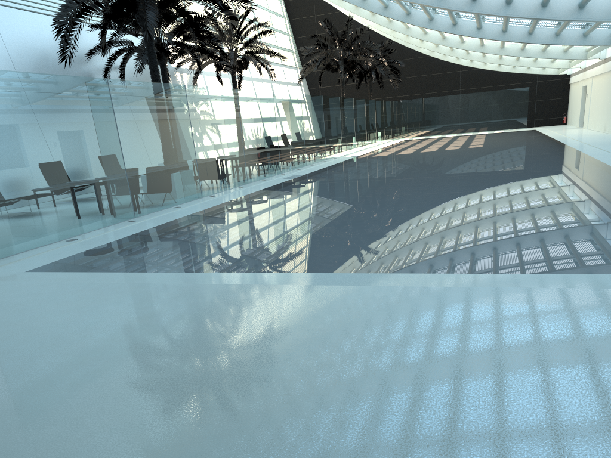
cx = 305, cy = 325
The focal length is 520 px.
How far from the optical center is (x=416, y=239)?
22.5 ft

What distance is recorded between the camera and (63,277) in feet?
21.5

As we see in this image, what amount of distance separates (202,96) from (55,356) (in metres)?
11.0

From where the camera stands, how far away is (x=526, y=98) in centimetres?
3559

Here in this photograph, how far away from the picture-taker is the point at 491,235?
6.67 metres

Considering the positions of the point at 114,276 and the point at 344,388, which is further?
the point at 114,276

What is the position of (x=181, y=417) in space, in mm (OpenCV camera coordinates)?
(-699, 516, 2936)

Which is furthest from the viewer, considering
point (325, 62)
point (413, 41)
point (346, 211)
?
point (413, 41)

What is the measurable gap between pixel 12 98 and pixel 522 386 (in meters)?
8.51

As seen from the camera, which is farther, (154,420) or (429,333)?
(429,333)

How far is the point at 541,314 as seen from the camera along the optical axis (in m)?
3.91

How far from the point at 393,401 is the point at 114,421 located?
5.17 feet

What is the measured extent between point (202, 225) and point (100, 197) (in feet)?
6.98

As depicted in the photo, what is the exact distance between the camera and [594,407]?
2662mm

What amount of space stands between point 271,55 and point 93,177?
18.0m

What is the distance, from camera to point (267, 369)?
3.42m

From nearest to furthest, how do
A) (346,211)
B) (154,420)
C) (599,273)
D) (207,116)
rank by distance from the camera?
(154,420), (599,273), (346,211), (207,116)

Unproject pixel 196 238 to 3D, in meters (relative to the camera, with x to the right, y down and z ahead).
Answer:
(-1.74, -1.40, 8.33)

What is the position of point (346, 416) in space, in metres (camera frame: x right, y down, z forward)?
(0.22, 0.49, 2.79)

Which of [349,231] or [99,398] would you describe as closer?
[99,398]

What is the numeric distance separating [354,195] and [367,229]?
3963 mm

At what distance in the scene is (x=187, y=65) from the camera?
82.0 feet

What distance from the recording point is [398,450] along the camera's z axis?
2464mm
